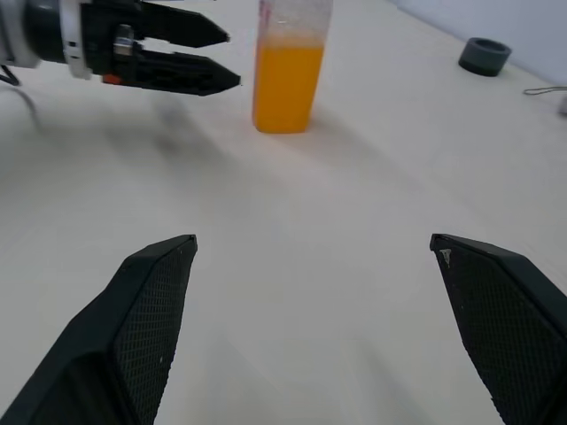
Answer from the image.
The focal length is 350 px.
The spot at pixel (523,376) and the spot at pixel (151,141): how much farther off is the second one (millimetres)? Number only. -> 241
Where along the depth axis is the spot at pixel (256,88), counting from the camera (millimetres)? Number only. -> 315
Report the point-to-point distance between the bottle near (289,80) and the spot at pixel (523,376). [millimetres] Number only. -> 282
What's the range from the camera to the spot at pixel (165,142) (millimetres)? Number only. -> 308
